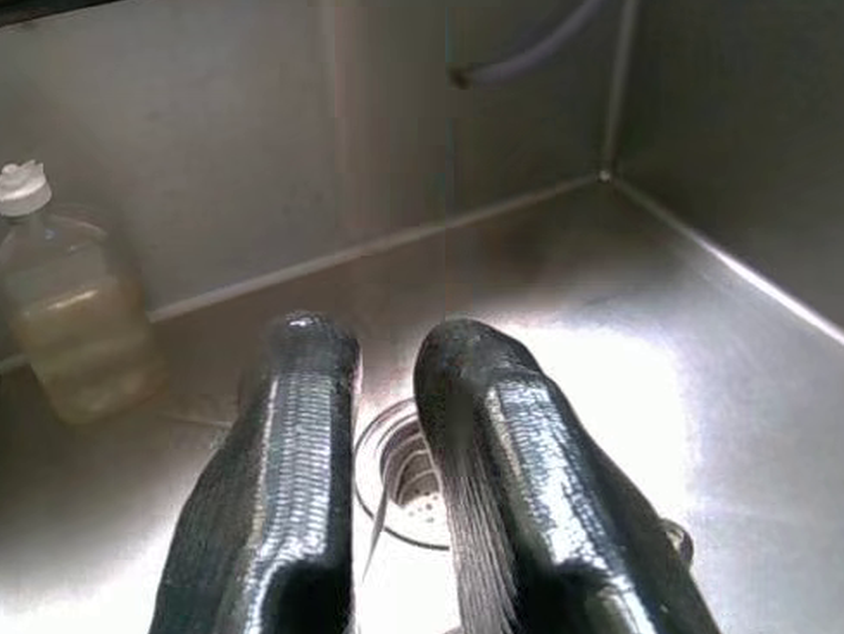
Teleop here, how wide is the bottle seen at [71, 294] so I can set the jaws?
7.4 cm
